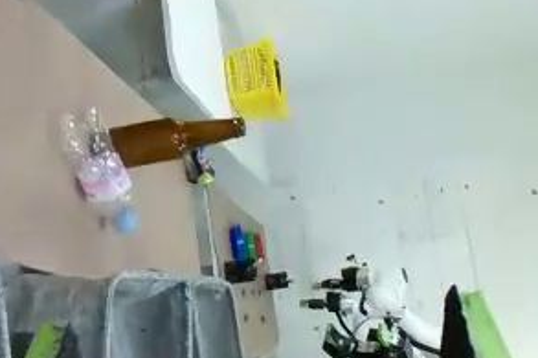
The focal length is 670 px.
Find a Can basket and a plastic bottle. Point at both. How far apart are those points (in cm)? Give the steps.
Can basket: at (252, 67), depth ≈ 240.3 cm
Plastic bottle: at (105, 182), depth ≈ 75.0 cm
Gap across the image ≈ 39.7 cm
Depth gap = 240.3 - 75.0 = 165.3 cm
Total distance = √(gap across the image² + depth gap²) = √(39.7² + 165.3²) = 170.0 cm
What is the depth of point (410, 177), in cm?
351.8
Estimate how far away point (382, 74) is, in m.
3.532
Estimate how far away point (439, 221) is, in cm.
343.4
